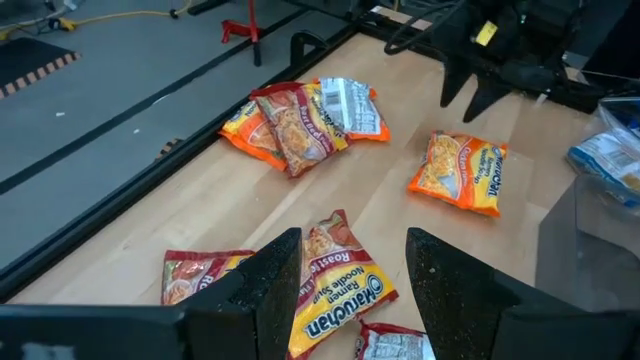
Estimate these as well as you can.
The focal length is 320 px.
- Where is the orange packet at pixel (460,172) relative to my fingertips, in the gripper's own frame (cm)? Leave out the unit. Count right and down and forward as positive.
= (17.9, 8.3, 32.9)
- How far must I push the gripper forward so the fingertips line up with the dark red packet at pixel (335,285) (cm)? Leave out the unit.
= 16.1
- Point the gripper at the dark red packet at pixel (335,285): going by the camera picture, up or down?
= down
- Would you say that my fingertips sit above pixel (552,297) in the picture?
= Yes
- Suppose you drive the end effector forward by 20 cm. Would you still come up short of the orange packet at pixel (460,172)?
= Yes
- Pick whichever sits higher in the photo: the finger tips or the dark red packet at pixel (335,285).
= The finger tips
